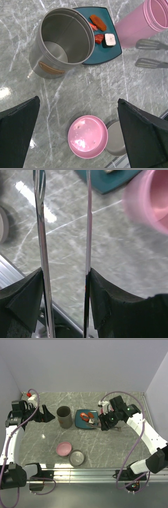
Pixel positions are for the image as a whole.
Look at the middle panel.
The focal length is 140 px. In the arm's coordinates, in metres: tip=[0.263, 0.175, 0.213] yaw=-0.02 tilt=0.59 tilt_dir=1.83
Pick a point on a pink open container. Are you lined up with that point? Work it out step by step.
Pink open container: at (159, 201)
Spot straight below the gripper: (84, 236)
Gap right in the image: about 0.152 m
Gap up in the image: about 0.079 m
Image right, in the arm's axes = (cos(yaw), sin(yaw)) = (cos(-0.02), sin(-0.02)) = (1.000, -0.020)
Image up, in the arm's axes = (-sin(yaw), cos(yaw)) = (0.020, 1.000)
Move = gap right * image right + gap up * image up = 0.152 * (1.000, -0.020) + 0.079 * (0.020, 1.000) = (0.154, 0.076) m
Goal = tip + move = (0.263, 0.175) + (0.154, 0.076) = (0.417, 0.251) m
Distance to move = sqrt(0.154^2 + 0.076^2) = 0.172 m
Lined up (within 0.02 m)? 0.172 >= 0.02, so no
